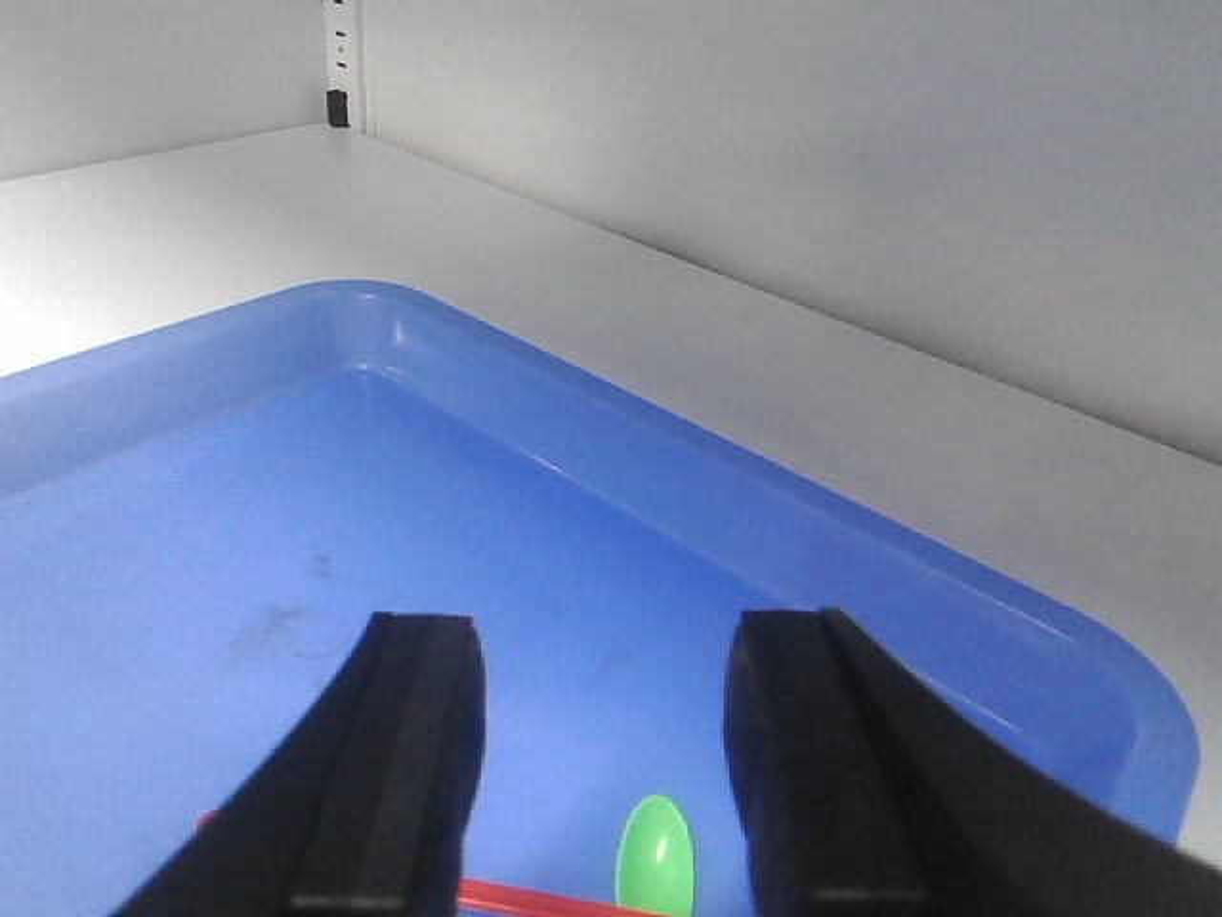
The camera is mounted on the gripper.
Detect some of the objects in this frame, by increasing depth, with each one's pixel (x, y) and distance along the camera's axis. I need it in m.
1. green oval object: [655, 856], 0.206 m
2. blue plastic tray: [201, 520], 0.286 m

